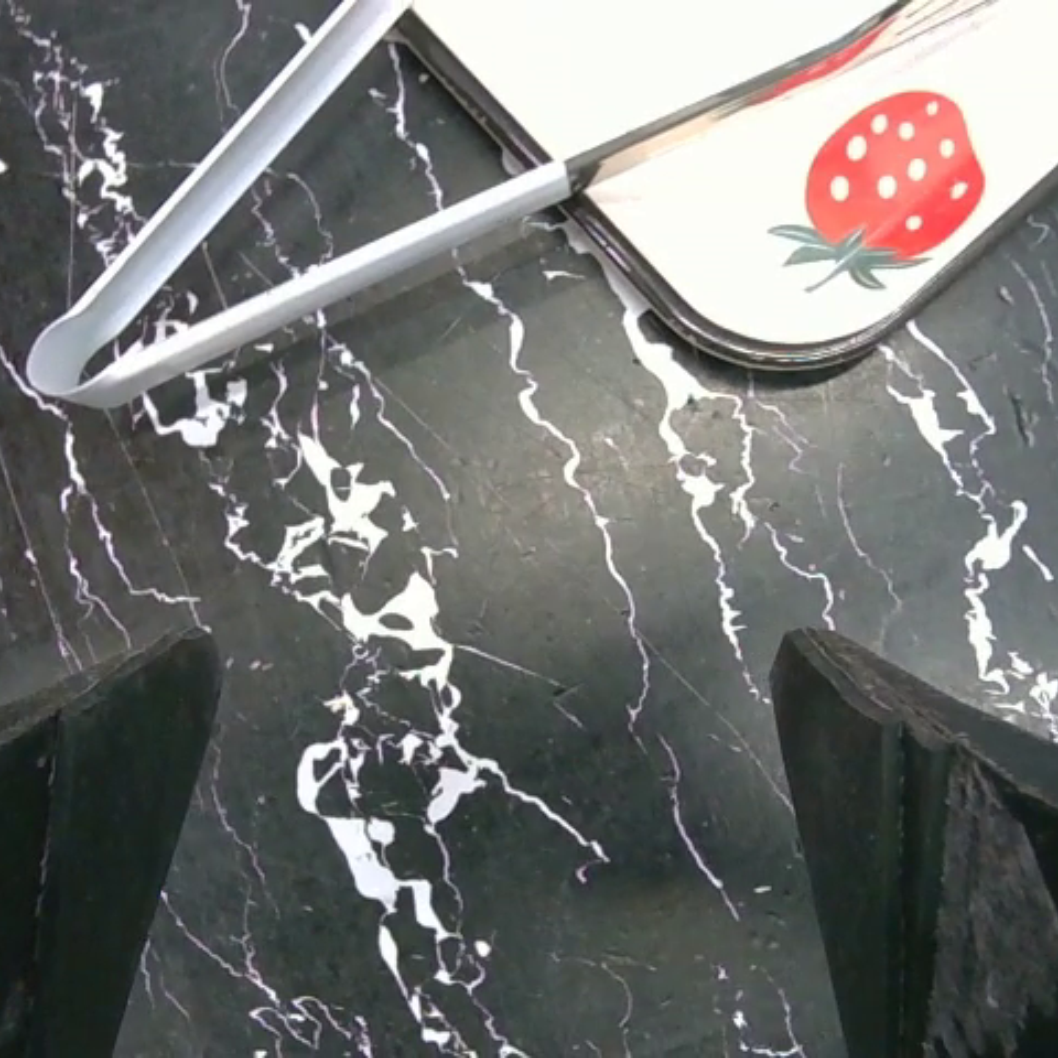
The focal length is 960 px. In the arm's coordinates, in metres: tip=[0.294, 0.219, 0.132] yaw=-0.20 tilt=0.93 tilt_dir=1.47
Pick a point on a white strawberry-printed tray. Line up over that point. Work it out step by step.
White strawberry-printed tray: pixel (807, 219)
Going straight down, the gripper lands at: (563, 617)
Gap right in the picture ~ 0.069 m
Gap up in the picture ~ 0.110 m
Picture right, in the arm's axes = (cos(yaw), sin(yaw)) = (cos(-0.20), sin(-0.20)) = (0.980, -0.199)
Picture up, in the arm's axes = (-sin(yaw), cos(yaw)) = (0.199, 0.980)
Move = gap right * picture right + gap up * picture up = 0.069 * (0.980, -0.199) + 0.110 * (0.199, 0.980) = (0.090, 0.094) m
New position = tip + move = (0.294, 0.219) + (0.090, 0.094) = (0.384, 0.313) m
Distance to move = sqrt(0.090**2 + 0.094**2) = 0.130 m
Lined up before the move (within 0.02 m)? 0.130 >= 0.02, so no
